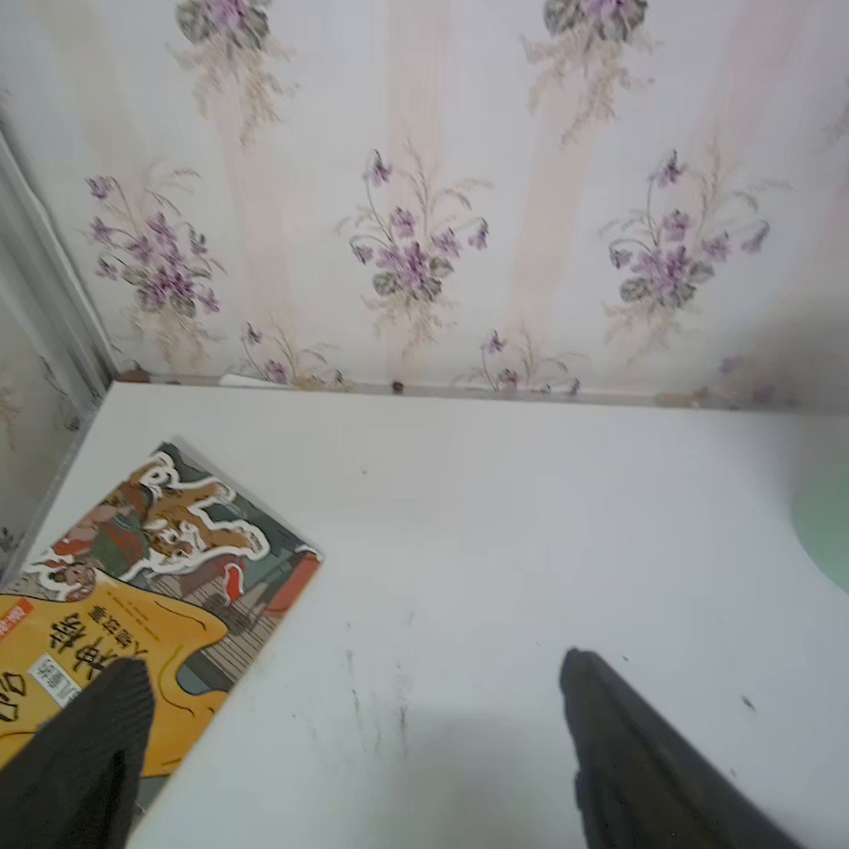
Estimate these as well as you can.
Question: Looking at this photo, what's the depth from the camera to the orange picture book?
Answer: 14.5 inches

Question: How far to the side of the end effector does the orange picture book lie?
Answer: 5.3 inches left

